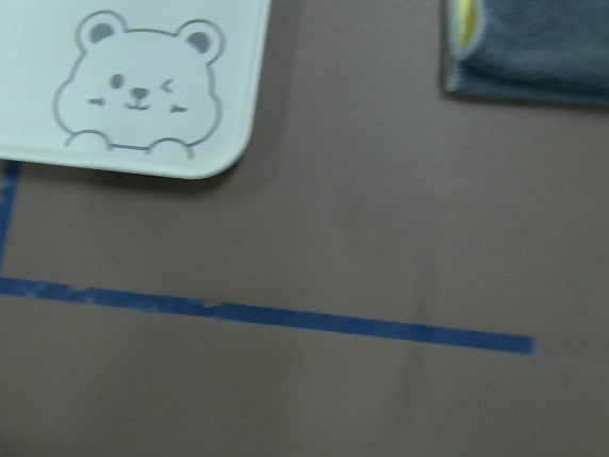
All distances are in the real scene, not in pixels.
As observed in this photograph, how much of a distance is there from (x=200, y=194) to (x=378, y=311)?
0.454ft

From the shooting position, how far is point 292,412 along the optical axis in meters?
0.311

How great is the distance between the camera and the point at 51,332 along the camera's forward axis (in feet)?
1.027

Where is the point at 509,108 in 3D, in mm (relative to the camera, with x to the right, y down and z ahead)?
(138, -81, 330)

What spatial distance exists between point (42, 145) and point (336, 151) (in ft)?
0.631

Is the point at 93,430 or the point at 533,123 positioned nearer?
the point at 93,430

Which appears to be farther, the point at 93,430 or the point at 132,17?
the point at 132,17

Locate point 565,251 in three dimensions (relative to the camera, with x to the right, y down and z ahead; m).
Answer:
(0.172, 0.015, 0.323)

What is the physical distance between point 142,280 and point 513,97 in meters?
0.272

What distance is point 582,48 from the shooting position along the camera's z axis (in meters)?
0.320

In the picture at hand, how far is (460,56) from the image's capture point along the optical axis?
0.321 m

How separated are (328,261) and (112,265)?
0.456ft

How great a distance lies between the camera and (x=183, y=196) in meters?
0.322

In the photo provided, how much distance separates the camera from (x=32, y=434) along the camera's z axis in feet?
1.009

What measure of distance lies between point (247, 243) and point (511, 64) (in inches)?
8.19

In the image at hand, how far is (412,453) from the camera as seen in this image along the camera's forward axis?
31.0 cm

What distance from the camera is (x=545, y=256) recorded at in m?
0.322

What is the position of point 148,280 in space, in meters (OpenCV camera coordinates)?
(-0.100, 0.033, 0.317)

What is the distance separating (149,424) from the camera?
30.9cm
